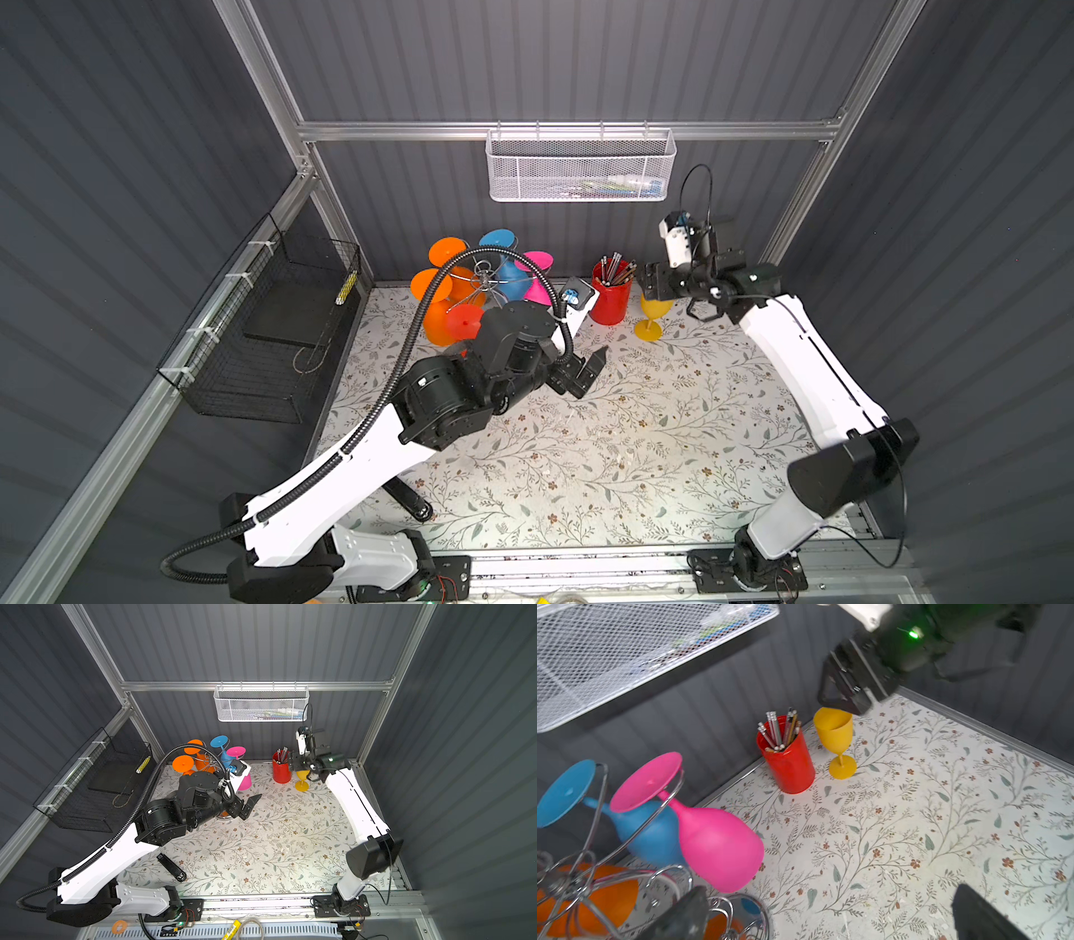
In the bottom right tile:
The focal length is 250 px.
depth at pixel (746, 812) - 64.1 centimeters.
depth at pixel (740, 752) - 72.3 centimeters.
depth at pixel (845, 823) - 55.6 centimeters.
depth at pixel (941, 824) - 49.8 centimeters.
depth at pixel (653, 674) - 38.7 centimeters.
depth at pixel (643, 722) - 53.9 centimeters.
